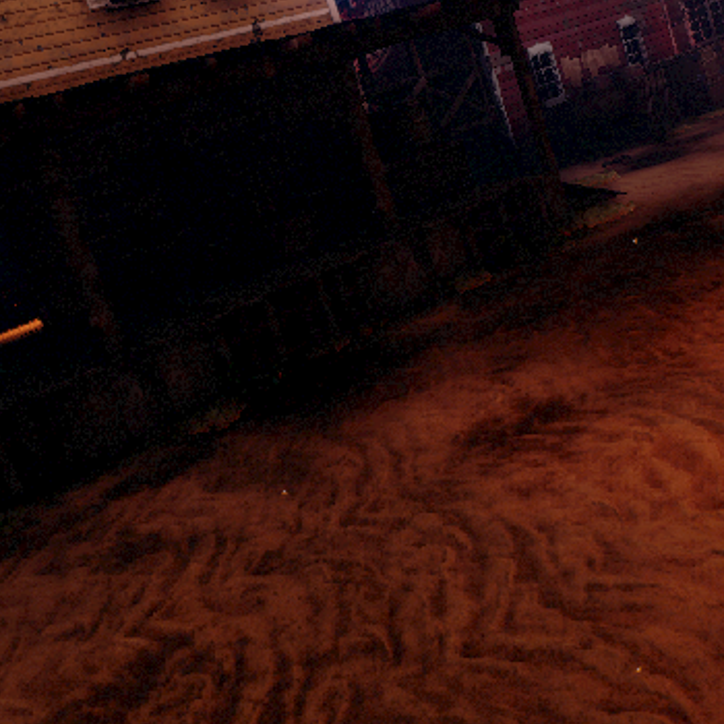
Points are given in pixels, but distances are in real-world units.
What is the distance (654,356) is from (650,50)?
19323 millimetres

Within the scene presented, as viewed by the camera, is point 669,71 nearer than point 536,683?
No

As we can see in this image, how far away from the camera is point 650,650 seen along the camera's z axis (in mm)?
2938

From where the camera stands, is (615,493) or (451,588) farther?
(615,493)

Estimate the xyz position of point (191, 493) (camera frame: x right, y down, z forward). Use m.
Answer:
(-1.44, 1.04, 5.51)

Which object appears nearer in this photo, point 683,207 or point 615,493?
point 615,493

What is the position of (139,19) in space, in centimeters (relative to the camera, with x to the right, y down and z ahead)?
(-379, -585, 1018)

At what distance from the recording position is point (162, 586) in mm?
4349

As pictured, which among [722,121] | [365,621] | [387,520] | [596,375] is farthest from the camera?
[722,121]

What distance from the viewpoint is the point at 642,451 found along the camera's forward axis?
13.8 feet

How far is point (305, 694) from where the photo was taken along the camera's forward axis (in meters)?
3.17

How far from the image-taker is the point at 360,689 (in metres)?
3.14

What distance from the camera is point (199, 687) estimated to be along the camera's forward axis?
11.1 feet

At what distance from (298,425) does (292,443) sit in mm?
403

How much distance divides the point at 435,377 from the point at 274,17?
8.72 m

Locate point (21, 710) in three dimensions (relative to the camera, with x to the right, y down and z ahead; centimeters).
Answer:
(-183, 182, 359)

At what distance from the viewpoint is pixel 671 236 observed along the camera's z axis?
27.7ft

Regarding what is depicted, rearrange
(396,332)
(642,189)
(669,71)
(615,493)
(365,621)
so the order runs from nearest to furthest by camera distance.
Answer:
(365,621)
(615,493)
(396,332)
(642,189)
(669,71)

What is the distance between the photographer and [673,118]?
1777cm

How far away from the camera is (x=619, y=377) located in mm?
5274

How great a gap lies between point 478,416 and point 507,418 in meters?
0.24

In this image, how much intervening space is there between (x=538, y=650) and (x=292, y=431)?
11.3ft

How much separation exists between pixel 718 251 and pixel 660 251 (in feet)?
2.40
